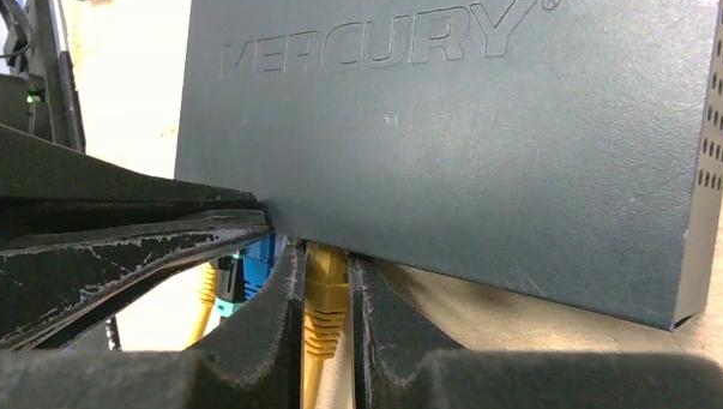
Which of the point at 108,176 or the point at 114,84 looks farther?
the point at 114,84

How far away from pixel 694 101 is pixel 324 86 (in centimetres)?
8.0

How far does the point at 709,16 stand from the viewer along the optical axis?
8.0cm

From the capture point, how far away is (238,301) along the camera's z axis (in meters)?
0.16

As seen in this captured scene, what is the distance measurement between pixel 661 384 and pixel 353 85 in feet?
0.33

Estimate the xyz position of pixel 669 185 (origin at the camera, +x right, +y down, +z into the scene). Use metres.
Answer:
(0.048, -0.003, 0.083)

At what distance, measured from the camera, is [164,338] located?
9.33 inches

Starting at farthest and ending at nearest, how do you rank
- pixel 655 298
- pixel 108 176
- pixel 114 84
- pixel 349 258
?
pixel 114 84 > pixel 349 258 > pixel 108 176 > pixel 655 298

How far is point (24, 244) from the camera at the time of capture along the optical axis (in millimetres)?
92

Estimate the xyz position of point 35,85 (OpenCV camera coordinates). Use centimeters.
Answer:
(-21.2, -7.7, 32.5)

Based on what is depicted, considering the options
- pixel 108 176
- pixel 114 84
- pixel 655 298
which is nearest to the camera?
pixel 655 298

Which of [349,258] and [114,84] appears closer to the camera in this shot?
[349,258]

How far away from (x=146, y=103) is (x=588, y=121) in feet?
0.73

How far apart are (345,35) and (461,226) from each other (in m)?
0.06

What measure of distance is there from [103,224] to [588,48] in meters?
0.10

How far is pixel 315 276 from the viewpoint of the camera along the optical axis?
13.7cm

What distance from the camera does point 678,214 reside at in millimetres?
82

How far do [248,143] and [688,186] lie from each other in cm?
11.0

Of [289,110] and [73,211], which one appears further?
[289,110]

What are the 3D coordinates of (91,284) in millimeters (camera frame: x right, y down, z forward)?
(-51, 15, 95)

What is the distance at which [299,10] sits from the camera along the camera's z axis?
0.452ft

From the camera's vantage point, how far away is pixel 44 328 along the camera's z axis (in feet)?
0.28

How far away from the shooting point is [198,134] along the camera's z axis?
0.17 m
